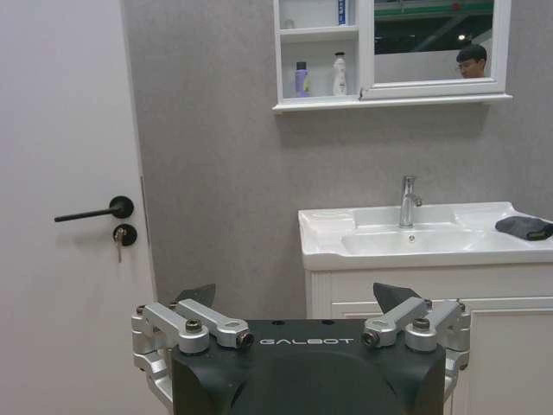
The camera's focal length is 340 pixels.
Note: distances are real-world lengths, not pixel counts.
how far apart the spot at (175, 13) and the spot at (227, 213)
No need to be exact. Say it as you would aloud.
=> Seventy-five centimetres.
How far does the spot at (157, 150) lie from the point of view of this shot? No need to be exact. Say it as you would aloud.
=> One hundred thirty-one centimetres.
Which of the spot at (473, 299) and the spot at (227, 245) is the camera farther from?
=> The spot at (227, 245).
